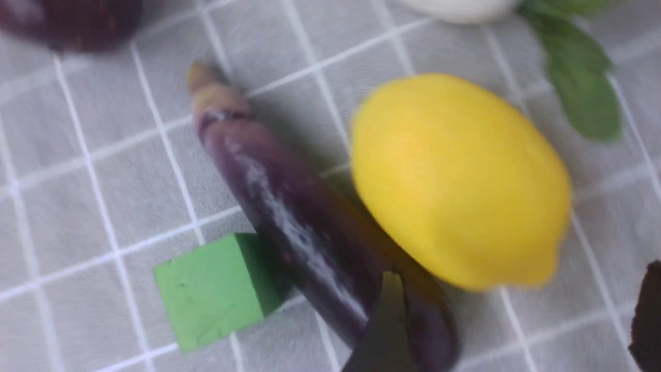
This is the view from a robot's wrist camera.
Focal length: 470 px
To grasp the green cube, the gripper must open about 44 mm.
